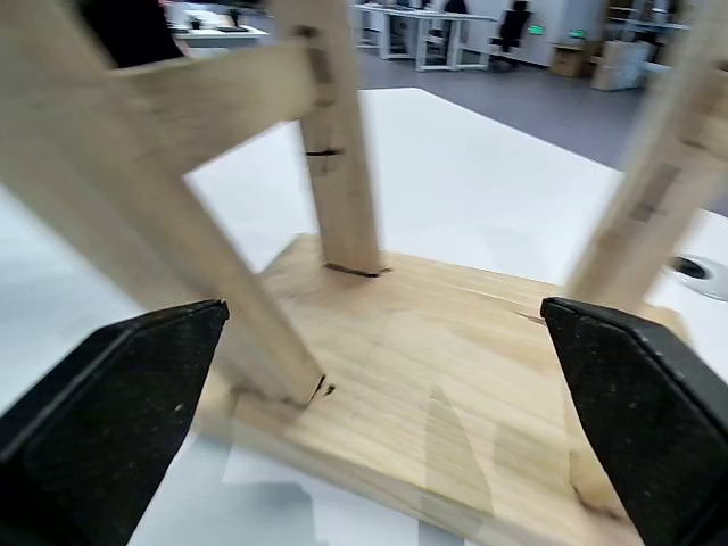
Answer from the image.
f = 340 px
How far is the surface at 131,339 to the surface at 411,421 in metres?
0.097 m
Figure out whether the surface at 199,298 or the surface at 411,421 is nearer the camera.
the surface at 199,298
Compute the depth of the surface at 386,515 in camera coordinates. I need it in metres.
0.143 m
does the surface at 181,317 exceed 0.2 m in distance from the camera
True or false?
false
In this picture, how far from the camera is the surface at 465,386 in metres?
0.148 m
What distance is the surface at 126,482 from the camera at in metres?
0.064 m
